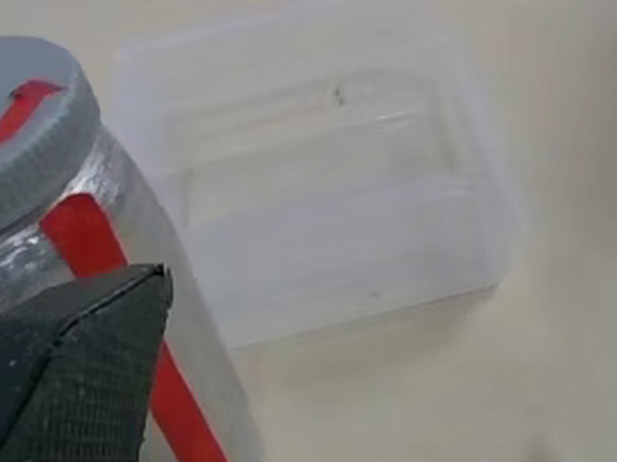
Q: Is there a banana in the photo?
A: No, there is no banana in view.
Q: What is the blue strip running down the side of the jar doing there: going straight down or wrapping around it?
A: The strip is red, not blue, and runs down the side
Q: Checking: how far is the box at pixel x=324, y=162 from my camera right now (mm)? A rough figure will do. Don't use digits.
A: two hundred eighty-seven millimetres
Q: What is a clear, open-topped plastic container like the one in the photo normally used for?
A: Holding or storing items
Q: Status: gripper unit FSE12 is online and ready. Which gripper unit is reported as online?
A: The gripper unit reported as online is FSE12.
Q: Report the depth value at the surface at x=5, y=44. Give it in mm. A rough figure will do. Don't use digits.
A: one hundred sixty millimetres
